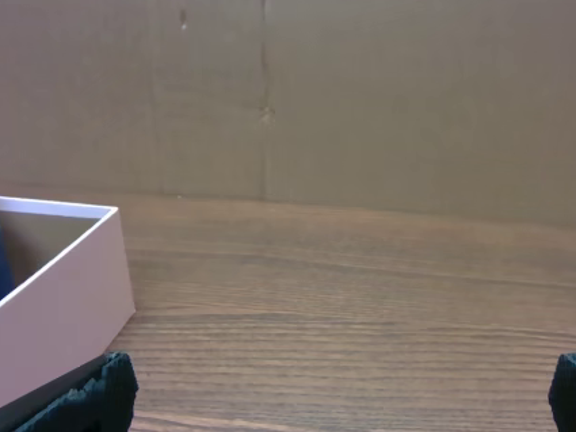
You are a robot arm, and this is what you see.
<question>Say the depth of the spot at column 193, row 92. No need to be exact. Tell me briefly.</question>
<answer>59 cm or so.</answer>
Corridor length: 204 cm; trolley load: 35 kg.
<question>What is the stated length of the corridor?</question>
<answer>204 cm</answer>
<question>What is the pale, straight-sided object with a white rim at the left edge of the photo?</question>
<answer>It is an open box.</answer>
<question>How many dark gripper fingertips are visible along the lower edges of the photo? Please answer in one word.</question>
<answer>Two</answer>
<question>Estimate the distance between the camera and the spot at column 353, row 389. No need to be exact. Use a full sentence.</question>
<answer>The camera is 33 cm from the spot at column 353, row 389.</answer>
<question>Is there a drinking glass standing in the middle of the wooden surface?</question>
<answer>No, there is no drinking glass there.</answer>
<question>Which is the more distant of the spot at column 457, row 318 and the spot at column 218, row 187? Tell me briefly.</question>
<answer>The spot at column 218, row 187 is further.</answer>
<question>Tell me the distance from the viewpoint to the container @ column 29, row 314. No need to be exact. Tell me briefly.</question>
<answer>The depth is 27 cm.</answer>
